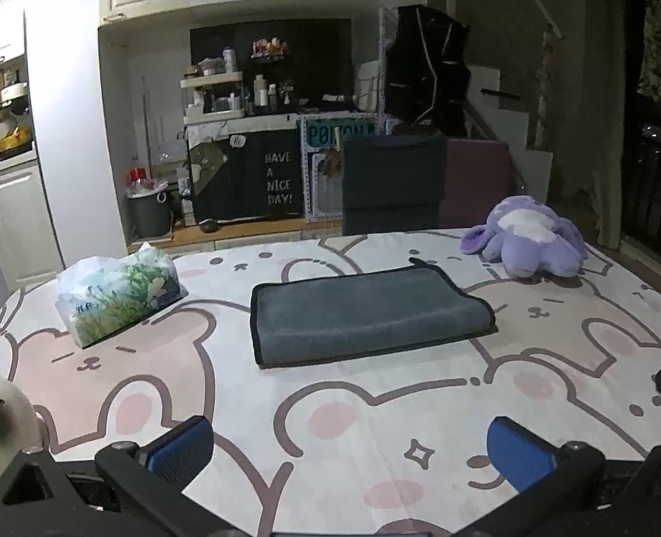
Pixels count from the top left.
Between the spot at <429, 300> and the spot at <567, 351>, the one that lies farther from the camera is the spot at <429, 300>.
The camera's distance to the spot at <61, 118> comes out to 70 inches.
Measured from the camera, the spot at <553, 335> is 20 inches away.
